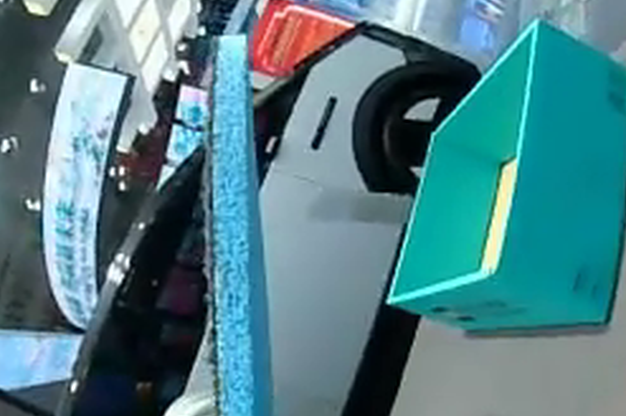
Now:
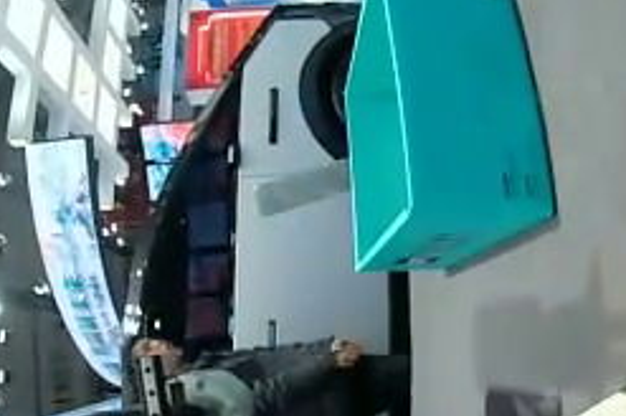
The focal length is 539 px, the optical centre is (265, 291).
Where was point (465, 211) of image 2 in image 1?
[536, 291]
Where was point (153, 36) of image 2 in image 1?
[226, 4]
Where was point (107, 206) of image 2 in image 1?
[123, 149]
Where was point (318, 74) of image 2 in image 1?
[378, 101]
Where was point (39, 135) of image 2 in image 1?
[85, 58]
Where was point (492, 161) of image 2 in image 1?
[573, 256]
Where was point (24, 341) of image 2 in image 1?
out of view
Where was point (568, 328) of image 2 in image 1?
out of view
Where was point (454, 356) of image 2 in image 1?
[447, 413]
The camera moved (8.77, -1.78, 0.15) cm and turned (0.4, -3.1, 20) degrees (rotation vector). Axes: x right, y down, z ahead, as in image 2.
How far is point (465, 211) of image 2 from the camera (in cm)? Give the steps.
In image 1: (536, 291)
Lens distortion: too large to triangulate
Depth ~ 43.4 cm
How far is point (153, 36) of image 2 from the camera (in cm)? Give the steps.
In image 1: (226, 4)
Lens distortion: too large to triangulate
Depth ~ 741.7 cm
